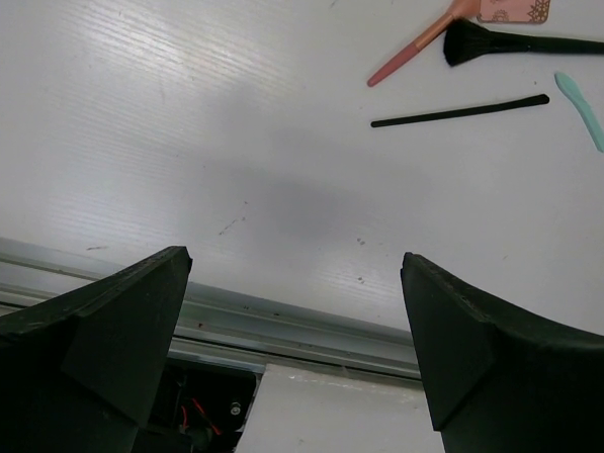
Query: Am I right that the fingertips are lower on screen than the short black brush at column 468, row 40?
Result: yes
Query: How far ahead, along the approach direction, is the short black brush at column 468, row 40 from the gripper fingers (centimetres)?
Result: 25.6 centimetres
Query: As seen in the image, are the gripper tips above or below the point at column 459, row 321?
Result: above
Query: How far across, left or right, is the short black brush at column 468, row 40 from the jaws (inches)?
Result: right: 5.7 inches
